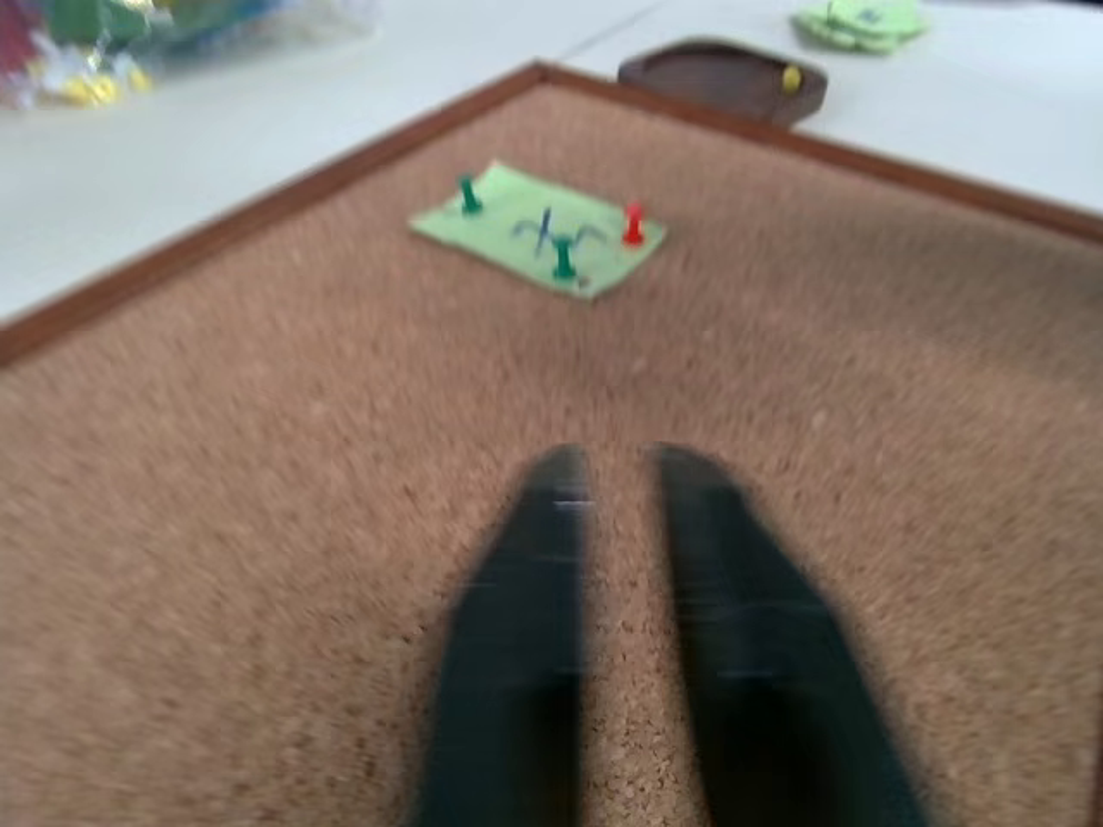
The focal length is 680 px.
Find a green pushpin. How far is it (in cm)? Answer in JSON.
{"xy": [473, 205], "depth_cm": 24.3}
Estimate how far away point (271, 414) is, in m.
0.177
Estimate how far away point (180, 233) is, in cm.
25.7
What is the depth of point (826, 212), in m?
0.251
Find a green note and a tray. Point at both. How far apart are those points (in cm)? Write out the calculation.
Green note: pixel (526, 214), depth ≈ 24.6 cm
Tray: pixel (721, 76), depth ≈ 35.4 cm
Difference in the image plane ≈ 14.4 cm
Depth difference = 35.4 - 24.6 = 10.8 cm
Distance = sqrt(difference in the image plane^2 + depth difference^2) = sqrt(14.4^2 + 10.8^2) = 18.0 cm
